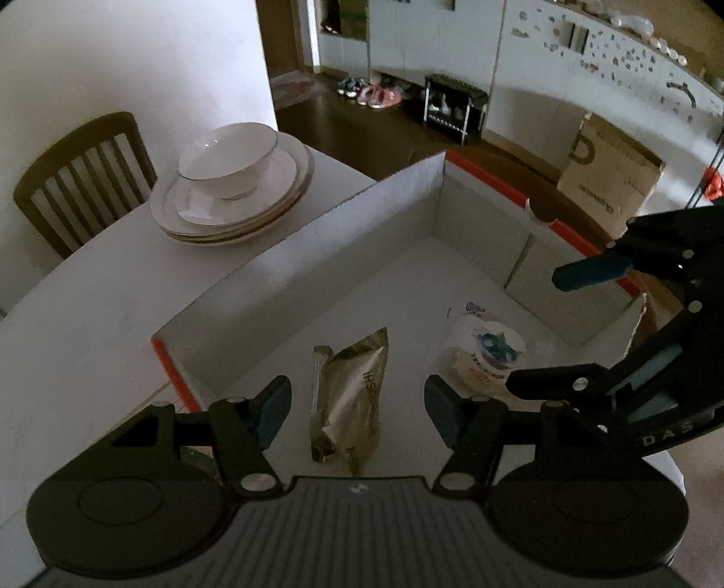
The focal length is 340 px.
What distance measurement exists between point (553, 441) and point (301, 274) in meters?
0.210

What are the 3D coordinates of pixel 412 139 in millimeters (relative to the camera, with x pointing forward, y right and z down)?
(1811, 312, -952)

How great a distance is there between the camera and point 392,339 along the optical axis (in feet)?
0.966

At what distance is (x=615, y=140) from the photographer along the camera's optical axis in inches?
40.28

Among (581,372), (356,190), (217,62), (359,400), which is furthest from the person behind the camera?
(217,62)

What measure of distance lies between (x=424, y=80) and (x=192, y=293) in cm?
213.6

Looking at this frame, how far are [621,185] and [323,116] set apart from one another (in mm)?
1806

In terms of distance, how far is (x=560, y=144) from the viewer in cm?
140.3

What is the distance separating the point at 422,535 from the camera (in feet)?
0.146

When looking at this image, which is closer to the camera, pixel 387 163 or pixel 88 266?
pixel 88 266

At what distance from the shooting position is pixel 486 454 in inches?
2.71

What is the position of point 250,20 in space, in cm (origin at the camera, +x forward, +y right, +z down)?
(76.9, -34.8, -91.0)

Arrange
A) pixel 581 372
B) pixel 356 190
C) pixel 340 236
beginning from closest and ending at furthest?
1. pixel 581 372
2. pixel 340 236
3. pixel 356 190

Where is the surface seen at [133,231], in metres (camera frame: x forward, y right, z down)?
(0.387, -0.312, -0.097)

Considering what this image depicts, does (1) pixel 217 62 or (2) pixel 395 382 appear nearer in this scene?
(2) pixel 395 382

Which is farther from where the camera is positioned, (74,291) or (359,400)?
(74,291)

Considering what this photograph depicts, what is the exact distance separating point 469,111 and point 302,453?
6.415ft

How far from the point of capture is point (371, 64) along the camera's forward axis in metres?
2.029

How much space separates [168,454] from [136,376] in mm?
280

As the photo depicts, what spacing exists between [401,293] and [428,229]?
0.259 ft

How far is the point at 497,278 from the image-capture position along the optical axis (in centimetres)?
31.5

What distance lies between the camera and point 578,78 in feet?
3.534

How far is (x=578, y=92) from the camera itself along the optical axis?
1130 millimetres
